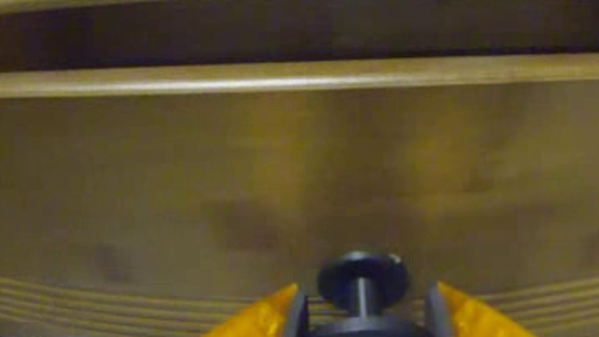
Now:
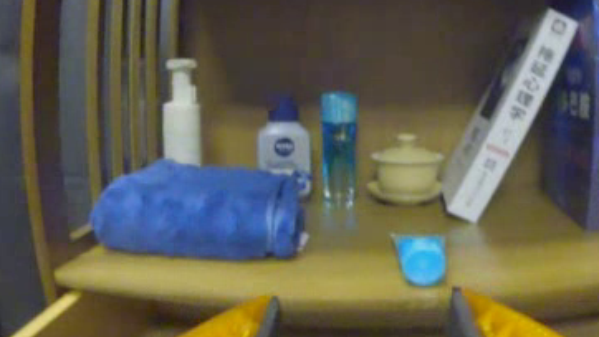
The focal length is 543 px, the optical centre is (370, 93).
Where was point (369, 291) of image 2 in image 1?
out of view
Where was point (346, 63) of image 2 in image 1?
out of view
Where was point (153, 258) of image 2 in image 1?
out of view
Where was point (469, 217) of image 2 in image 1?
out of view
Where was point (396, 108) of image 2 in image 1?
out of view
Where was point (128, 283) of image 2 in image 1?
out of view
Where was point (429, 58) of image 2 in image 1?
out of view
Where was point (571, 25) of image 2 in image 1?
out of view
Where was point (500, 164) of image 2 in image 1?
out of view
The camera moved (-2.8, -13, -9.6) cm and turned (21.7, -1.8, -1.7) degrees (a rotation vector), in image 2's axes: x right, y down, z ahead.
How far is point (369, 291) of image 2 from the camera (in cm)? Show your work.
In image 1: out of view, so can't triangulate
Estimated depth ≈ 35.1 cm
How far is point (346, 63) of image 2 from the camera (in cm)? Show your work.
In image 1: out of view, so can't triangulate
Estimated depth ≈ 68.9 cm
